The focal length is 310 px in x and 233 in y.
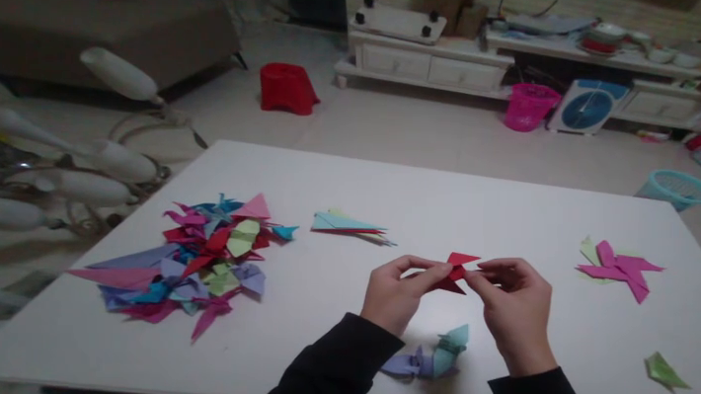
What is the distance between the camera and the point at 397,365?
14.39 inches

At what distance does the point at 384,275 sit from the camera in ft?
1.007

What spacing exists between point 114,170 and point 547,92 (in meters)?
1.992

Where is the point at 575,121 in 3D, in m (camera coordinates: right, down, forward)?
(1.291, -0.582, 1.687)

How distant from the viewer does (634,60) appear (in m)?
1.501

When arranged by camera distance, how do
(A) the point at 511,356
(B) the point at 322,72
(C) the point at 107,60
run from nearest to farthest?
(A) the point at 511,356 < (C) the point at 107,60 < (B) the point at 322,72

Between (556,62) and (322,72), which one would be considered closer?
(556,62)

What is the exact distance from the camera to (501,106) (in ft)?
6.473

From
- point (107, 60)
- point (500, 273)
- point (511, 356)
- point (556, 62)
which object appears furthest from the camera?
point (556, 62)

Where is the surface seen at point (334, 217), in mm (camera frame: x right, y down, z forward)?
(-29, 58, 635)

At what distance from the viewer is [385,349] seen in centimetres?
26.5

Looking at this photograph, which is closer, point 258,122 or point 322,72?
point 258,122

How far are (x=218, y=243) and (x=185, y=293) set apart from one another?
10.7 cm

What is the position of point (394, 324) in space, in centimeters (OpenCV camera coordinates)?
(3.8, 15.4, 25.6)

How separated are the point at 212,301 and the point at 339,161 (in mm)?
433

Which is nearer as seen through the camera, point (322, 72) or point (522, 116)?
point (522, 116)

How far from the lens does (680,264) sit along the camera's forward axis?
48.2 centimetres

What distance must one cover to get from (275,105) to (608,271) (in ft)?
5.937

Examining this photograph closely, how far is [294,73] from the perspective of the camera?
181.8 centimetres

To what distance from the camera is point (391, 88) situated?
6.707 ft

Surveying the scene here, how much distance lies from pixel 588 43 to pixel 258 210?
1935 millimetres

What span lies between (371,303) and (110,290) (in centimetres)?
44.7

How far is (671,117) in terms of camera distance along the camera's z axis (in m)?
1.633
